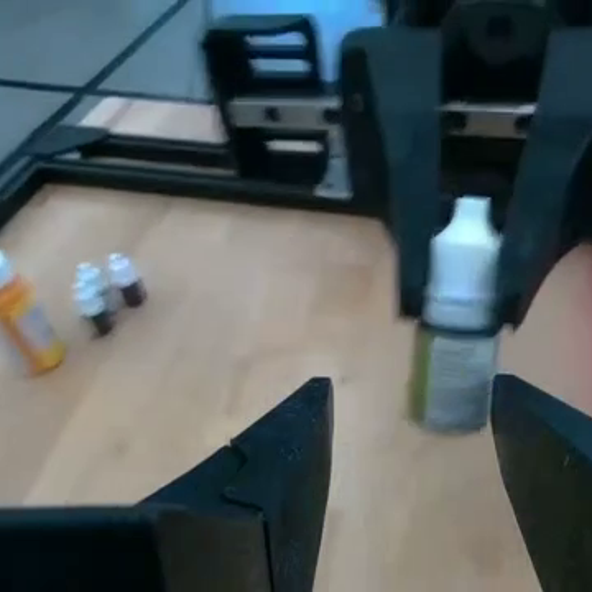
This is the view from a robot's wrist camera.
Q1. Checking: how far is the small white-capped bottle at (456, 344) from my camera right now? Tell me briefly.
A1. About 0.106 m.

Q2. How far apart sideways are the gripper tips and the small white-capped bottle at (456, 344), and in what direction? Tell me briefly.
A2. Something like 0.009 m right.

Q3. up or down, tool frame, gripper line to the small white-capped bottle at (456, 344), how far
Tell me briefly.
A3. Target offset 0.011 m up.

